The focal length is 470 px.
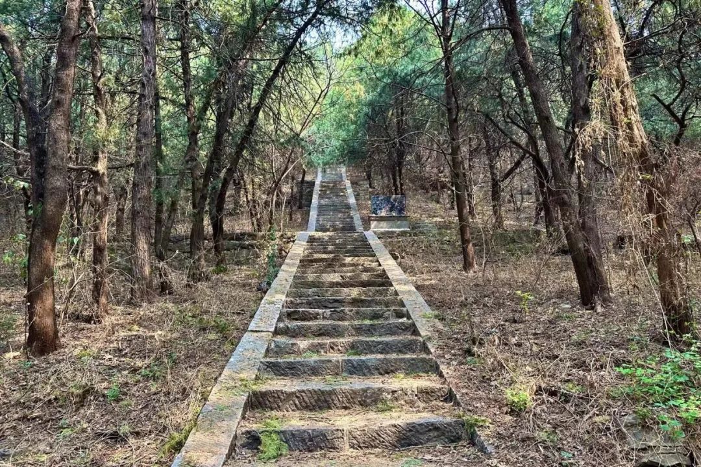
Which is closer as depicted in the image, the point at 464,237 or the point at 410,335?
the point at 410,335

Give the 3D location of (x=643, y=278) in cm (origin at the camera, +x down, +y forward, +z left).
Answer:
(45, 471, -292)

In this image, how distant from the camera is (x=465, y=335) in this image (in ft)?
17.1

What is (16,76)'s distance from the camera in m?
5.38

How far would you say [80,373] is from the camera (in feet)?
14.8

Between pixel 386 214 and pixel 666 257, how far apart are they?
11.1 m

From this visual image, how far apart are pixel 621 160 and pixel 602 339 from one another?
5.64ft

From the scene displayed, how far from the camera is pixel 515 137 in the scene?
1243 cm

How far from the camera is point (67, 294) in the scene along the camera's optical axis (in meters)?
5.87

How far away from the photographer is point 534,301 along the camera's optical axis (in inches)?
264

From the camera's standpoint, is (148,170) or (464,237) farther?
(464,237)

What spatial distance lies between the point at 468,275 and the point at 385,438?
6082 millimetres

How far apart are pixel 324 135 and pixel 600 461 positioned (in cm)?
1765

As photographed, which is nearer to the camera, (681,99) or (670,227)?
(670,227)

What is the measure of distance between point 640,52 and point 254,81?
22.1ft

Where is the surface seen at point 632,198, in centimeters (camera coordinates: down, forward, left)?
(-30, 408, -243)

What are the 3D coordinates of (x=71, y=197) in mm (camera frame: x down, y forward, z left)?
(-655, 8586, 5067)

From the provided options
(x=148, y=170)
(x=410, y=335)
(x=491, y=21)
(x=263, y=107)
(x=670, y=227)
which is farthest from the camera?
(x=263, y=107)

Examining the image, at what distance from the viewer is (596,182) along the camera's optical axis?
7.55 meters

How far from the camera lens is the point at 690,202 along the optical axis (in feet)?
16.1

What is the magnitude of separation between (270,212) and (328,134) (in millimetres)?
6530

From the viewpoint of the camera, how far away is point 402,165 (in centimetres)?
1770

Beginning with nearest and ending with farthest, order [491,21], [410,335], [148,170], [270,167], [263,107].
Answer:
[410,335] → [148,170] → [491,21] → [263,107] → [270,167]
